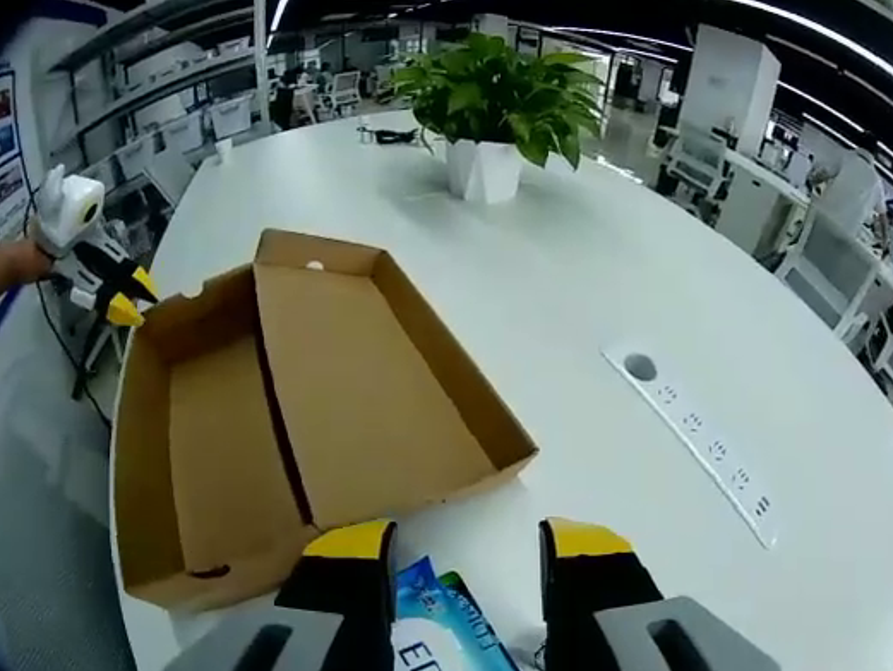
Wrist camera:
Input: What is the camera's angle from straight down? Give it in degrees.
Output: 46°
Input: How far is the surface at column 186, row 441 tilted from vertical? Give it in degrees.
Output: 89°
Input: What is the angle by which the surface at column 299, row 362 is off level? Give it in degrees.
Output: 32°
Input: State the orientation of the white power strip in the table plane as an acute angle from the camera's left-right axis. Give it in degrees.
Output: 62°
